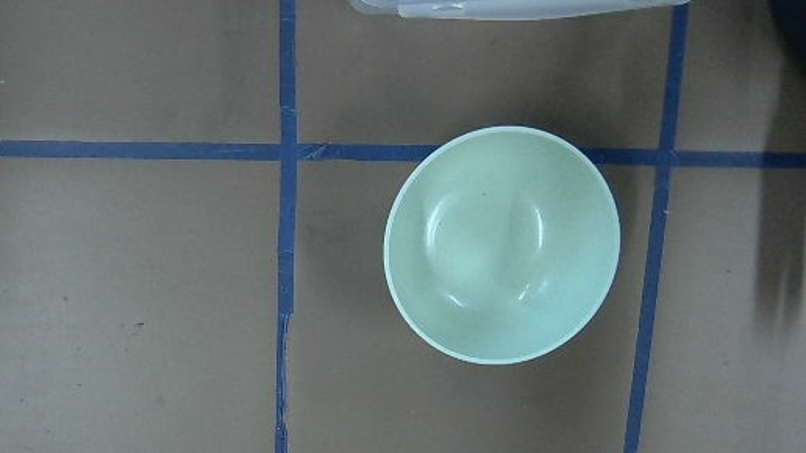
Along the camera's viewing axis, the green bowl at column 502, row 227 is 18 in out.
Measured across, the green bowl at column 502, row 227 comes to 5 in.
